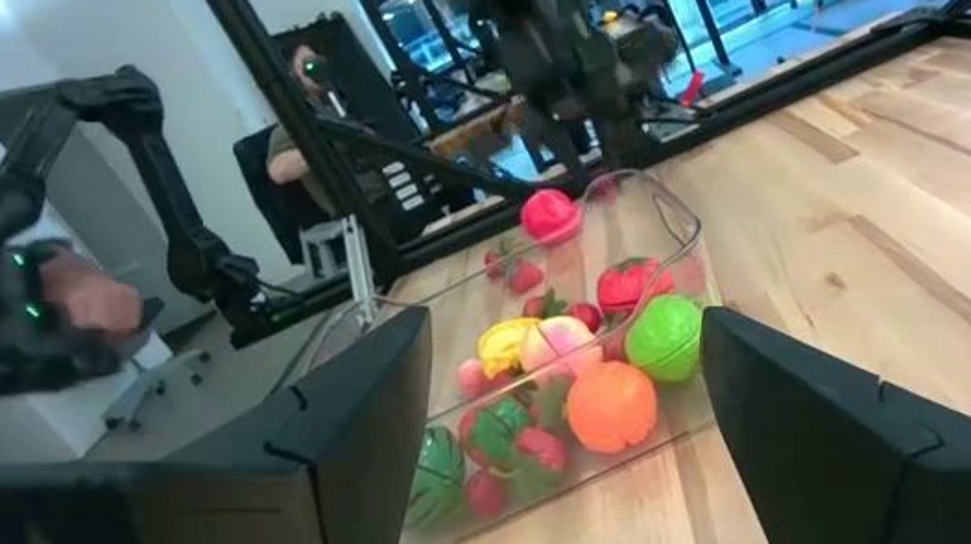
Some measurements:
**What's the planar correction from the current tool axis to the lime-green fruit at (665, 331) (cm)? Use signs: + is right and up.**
[+6.0, -9.9]

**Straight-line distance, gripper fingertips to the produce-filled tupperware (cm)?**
20.7

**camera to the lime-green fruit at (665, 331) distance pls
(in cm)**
30.4

